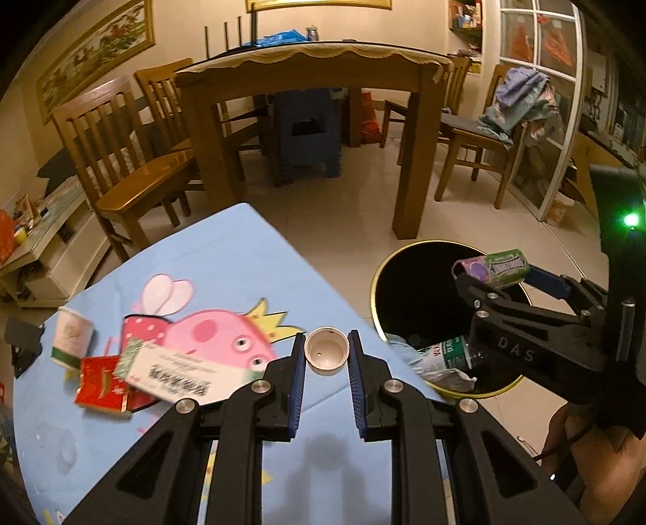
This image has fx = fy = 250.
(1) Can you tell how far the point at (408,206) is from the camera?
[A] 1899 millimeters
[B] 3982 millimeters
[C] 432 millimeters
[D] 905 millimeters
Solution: [D]
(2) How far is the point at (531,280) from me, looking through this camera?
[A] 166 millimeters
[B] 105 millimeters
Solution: [A]
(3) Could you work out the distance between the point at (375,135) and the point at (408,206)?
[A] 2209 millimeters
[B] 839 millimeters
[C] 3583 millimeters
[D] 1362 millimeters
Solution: [D]
